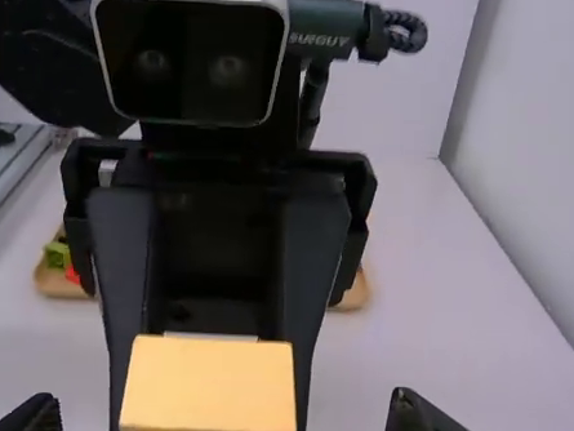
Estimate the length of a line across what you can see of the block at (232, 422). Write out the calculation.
Real size ≈ 3.2 cm
Opposite edges: (120, 417), (296, 425)
Size in the image = √((296 − 120)² + (425 − 417)²) = 176 px
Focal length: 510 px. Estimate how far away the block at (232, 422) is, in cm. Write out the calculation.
Depth = focal length × real size ÷ size in the image = 510 × 3.2 ÷ 176 = 9.3 cm
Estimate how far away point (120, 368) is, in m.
0.12
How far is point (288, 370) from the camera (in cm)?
9.7
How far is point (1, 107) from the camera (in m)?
0.90
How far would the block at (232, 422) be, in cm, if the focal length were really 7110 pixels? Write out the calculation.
Depth = focal length × real size ÷ size in the image = 7110 × 3.2 ÷ 176 = 129.3 cm
